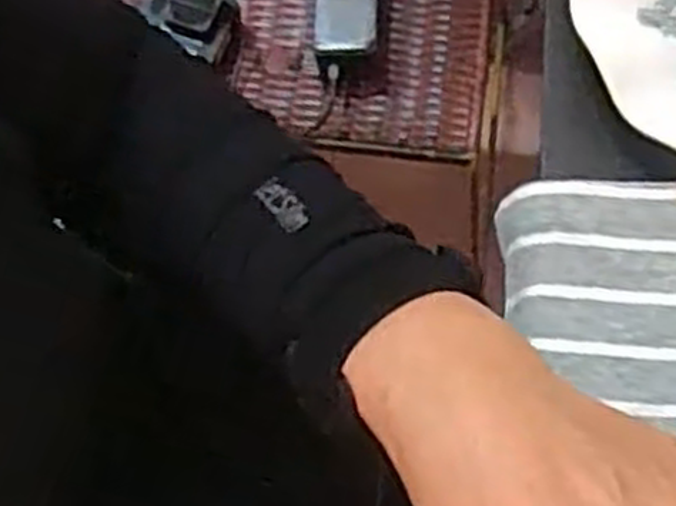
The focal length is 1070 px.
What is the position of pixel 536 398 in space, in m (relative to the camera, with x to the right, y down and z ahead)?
(0.056, 0.040, 0.300)

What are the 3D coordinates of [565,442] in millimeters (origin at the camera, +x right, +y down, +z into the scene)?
(62, 51, 294)

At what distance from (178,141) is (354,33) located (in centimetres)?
51.0

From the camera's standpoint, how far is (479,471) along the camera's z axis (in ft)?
0.954

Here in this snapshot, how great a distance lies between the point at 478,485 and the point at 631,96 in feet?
0.545

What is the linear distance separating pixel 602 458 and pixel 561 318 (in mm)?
91

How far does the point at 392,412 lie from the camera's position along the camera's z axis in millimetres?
307

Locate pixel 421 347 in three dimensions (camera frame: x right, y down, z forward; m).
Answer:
(0.025, 0.027, 0.315)

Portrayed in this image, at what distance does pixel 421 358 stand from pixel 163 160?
0.129 metres

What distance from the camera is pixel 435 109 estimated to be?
3.016ft

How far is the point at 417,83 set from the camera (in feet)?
3.034

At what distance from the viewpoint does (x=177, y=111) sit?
0.384 meters

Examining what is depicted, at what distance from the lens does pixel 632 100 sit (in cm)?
38.3

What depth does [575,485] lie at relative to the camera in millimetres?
287

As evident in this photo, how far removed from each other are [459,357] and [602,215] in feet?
0.345

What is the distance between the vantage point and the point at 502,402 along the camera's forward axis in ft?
0.982

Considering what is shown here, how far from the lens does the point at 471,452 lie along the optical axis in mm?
294
